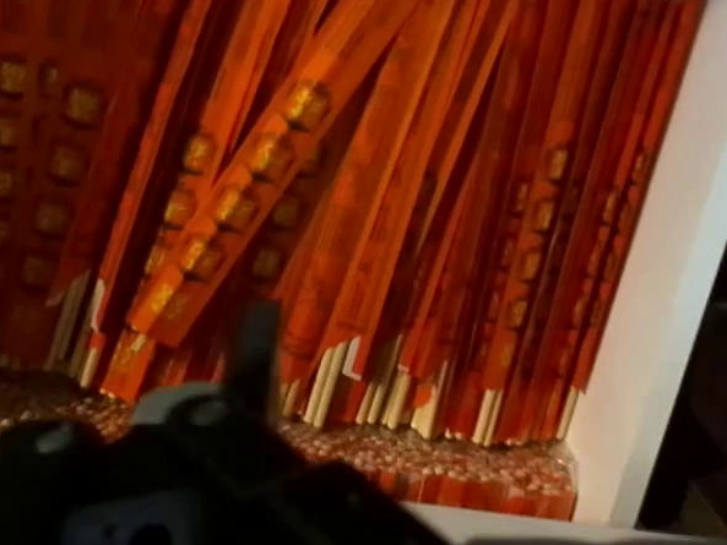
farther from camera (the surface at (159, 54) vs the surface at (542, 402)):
the surface at (542, 402)
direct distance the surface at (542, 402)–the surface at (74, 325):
22.4 centimetres
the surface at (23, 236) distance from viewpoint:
40.1 centimetres
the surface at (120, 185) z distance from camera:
39.0 centimetres
